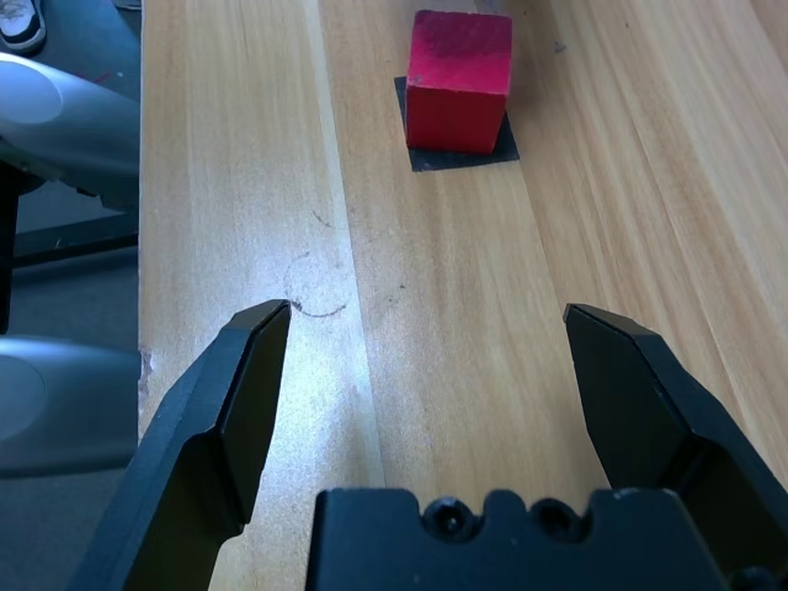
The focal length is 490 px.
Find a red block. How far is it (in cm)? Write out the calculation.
Location: (461, 49)
Edges: (408, 78), (508, 86)
Span in the image = sqrt((508 - 408)**2 + (86 - 78)**2) = 100 px
True span ~ 4.0 cm
Distance = focal length * true span / span in the image = 490 * 4.0 / 100 = 19.6 cm
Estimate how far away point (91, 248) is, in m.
0.987
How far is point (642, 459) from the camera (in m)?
0.091
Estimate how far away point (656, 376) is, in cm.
9.0
